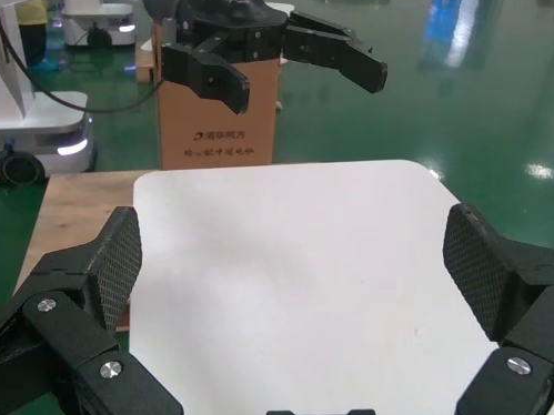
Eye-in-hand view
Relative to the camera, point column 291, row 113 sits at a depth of 314.6cm.
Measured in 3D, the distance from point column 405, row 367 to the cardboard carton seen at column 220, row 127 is 123.3cm.
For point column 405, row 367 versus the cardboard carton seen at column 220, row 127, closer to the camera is point column 405, row 367.
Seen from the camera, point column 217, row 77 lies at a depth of 28.3cm.
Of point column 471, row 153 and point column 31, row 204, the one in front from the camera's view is point column 31, row 204.
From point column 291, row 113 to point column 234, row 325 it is 264.2cm.
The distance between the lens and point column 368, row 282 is 69.5cm.
